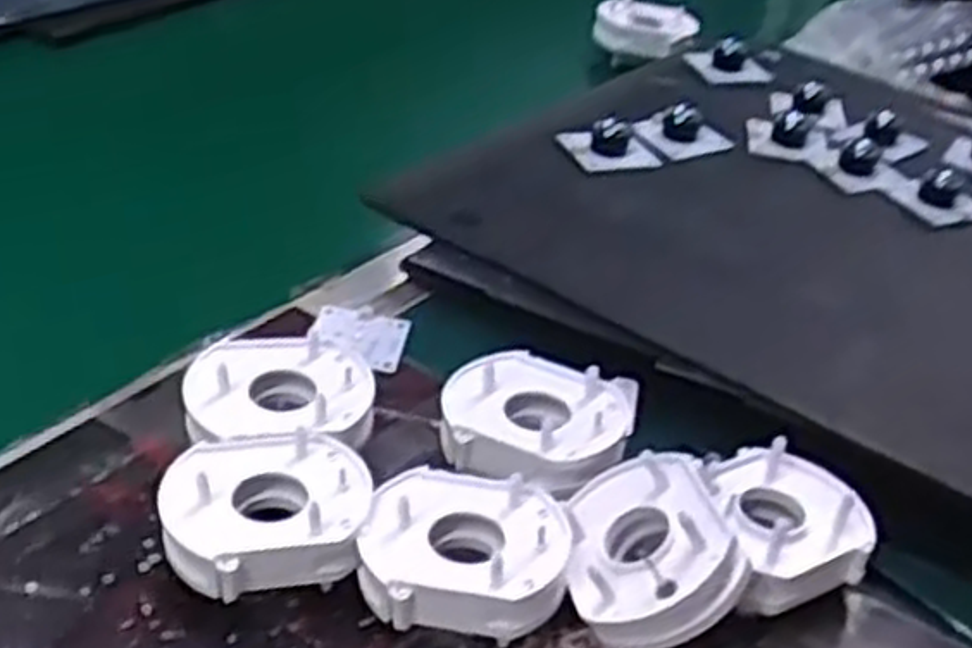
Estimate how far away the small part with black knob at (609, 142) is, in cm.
66.3
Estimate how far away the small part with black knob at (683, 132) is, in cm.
69.3
